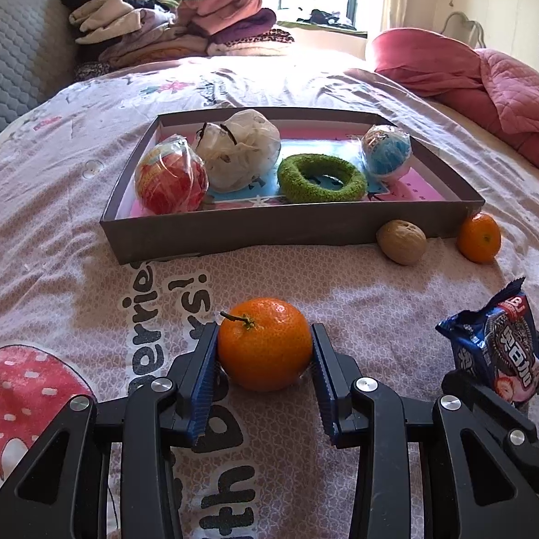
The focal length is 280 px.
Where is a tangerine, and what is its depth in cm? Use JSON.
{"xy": [265, 343], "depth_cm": 9.7}
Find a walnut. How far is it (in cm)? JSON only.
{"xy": [401, 242], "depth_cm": 16.5}
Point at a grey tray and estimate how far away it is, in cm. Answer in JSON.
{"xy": [272, 230], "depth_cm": 17.4}
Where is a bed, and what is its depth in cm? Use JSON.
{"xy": [43, 237], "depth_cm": 18.0}
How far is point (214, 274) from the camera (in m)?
0.165
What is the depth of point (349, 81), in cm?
56.5
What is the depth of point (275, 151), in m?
0.224
